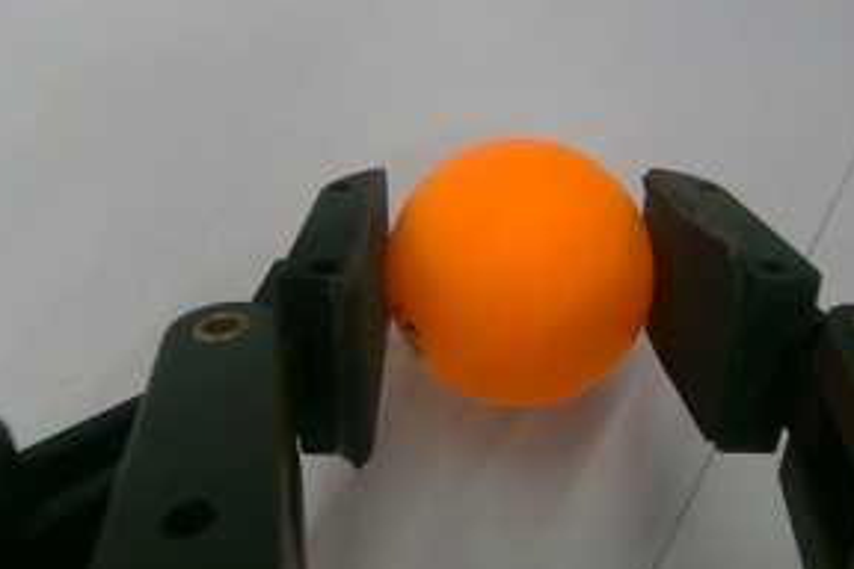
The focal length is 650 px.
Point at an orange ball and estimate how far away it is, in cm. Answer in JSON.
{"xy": [520, 274], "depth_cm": 7.5}
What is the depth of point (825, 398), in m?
0.07
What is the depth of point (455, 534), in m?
0.11
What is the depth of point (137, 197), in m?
0.12
